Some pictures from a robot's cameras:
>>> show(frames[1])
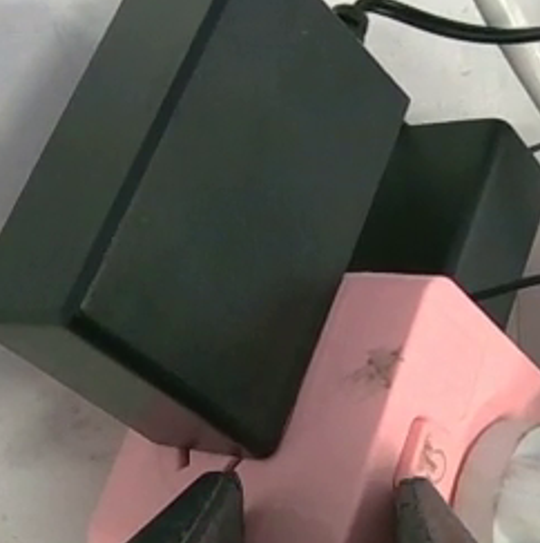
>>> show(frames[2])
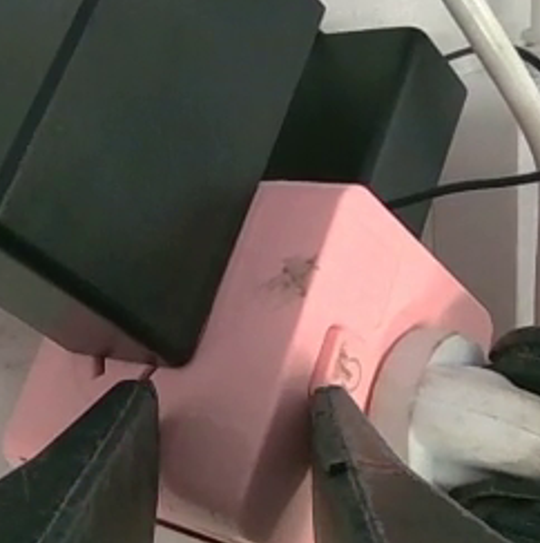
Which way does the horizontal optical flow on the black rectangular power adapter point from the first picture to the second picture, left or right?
left
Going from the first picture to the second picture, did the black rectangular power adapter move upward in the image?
yes
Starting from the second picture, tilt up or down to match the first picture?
up
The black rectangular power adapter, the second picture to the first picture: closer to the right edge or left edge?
right edge
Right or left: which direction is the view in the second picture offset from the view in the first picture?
right
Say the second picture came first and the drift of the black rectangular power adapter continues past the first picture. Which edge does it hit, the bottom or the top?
the bottom
